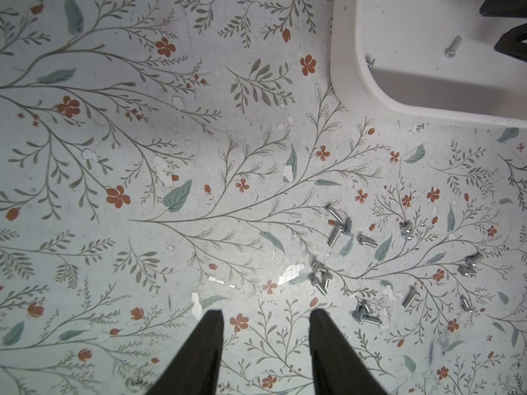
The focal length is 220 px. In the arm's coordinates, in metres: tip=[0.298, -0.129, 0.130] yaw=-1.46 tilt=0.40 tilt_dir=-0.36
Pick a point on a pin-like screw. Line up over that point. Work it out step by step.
Pin-like screw: pixel (363, 240)
Spot straight below the gripper: (247, 235)
Offset right in the picture ≈ 0.122 m
Offset up in the picture ≈ -0.010 m
Picture right, in the arm's axes = (cos(yaw), sin(yaw)) = (cos(-1.46), sin(-1.46)) = (0.111, -0.994)
Picture up, in the arm's axes = (-sin(yaw), cos(yaw)) = (0.994, 0.111)
Move = offset right × picture right + offset up × picture up = 0.122 × (0.111, -0.994) + (-0.010) × (0.994, 0.111) = (0.004, -0.122) m
Goal = tip + move = (0.298, -0.129) + (0.004, -0.122) = (0.302, -0.251) m
Length of the move = √(0.004² + (-0.122)²) = 0.122 m
Already lined up (within 0.02 m)? 0.122 ≥ 0.02, so no
